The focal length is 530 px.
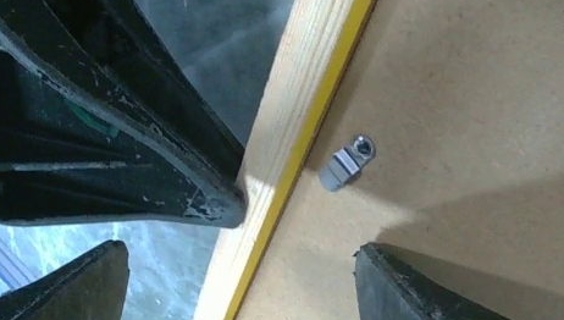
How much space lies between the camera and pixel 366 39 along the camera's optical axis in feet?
0.421

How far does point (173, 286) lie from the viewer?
0.902 ft

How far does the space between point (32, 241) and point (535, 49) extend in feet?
1.392

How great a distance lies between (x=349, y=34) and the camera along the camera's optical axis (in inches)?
4.95

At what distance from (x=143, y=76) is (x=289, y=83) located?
0.046 meters

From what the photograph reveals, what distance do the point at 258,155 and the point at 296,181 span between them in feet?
0.048

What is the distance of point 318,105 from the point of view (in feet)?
0.454

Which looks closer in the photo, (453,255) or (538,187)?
(538,187)

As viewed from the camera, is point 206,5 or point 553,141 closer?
point 553,141

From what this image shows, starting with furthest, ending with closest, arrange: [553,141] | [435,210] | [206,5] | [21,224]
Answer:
[206,5] → [21,224] → [435,210] → [553,141]

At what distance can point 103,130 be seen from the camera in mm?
147

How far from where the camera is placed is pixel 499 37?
0.108 m

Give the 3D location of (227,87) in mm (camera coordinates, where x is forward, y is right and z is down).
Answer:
(186, -19, -25)

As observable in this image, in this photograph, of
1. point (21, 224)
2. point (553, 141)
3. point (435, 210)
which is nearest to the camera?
point (553, 141)

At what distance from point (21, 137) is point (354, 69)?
9.5 centimetres

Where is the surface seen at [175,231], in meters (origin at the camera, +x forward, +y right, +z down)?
(0.252, -0.051, 0.034)

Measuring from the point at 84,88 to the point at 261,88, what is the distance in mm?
61

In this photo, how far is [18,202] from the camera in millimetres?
157

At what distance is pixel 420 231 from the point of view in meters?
0.138

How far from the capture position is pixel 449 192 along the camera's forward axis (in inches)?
5.05

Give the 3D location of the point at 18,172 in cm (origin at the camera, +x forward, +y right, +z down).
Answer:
(15.8, -8.0, 0.4)

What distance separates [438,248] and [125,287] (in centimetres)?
8.5

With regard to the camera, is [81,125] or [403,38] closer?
[403,38]
